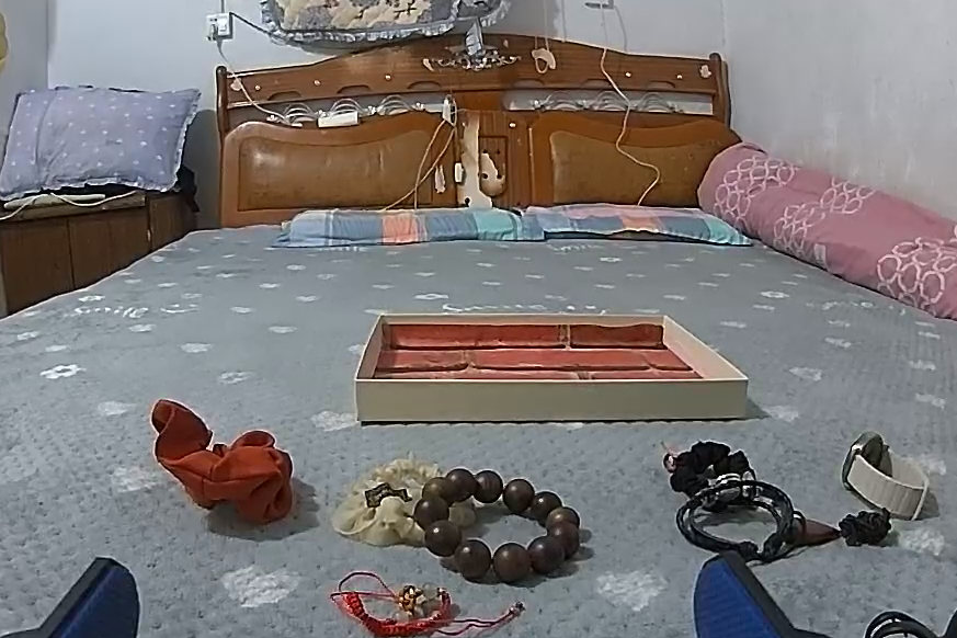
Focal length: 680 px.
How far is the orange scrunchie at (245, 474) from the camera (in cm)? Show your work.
Actual size ≈ 8.6 cm
Opposite edges: (155, 443), (292, 488)
Apparent size = sqrt((292 - 155)^2 + (488 - 443)^2) = 144 px
Depth = focal length * actual size / apparent size = 680 * 8.6 / 144 = 40.6 cm
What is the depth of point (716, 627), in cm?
10.5
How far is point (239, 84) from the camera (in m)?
2.169
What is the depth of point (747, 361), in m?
0.685
